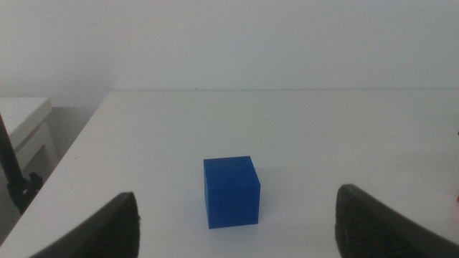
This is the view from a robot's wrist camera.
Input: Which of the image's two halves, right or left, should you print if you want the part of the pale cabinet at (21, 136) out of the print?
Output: right
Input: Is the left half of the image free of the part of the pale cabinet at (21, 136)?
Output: no
